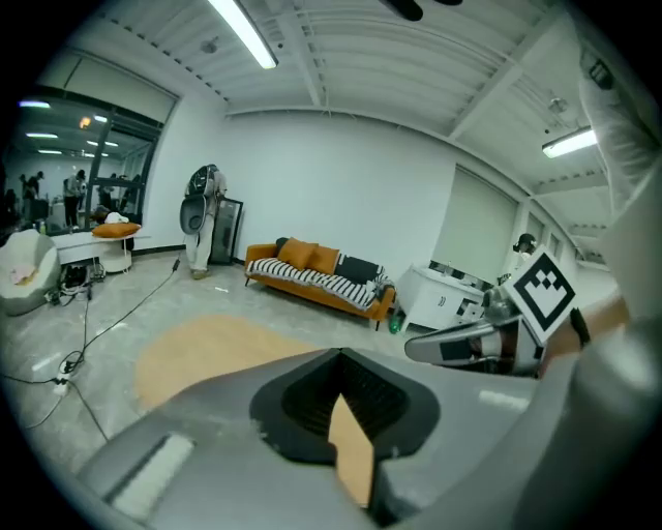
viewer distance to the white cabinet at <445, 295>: 5.1 feet
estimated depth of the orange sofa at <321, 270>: 6.1 feet
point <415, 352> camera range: 0.5 feet
